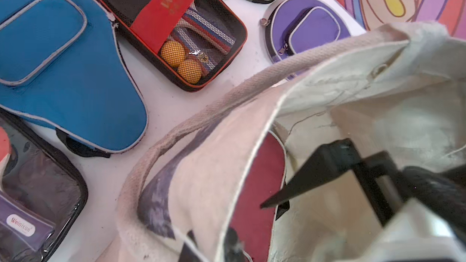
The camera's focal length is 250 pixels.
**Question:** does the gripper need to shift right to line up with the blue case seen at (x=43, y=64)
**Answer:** No

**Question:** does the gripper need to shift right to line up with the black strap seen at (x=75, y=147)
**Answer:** No

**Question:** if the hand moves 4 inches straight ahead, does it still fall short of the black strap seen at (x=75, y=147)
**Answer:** Yes

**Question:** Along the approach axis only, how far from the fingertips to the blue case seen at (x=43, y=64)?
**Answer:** 0.277 meters from the fingertips.

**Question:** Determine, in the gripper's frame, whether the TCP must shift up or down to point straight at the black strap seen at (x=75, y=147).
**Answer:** It's down.

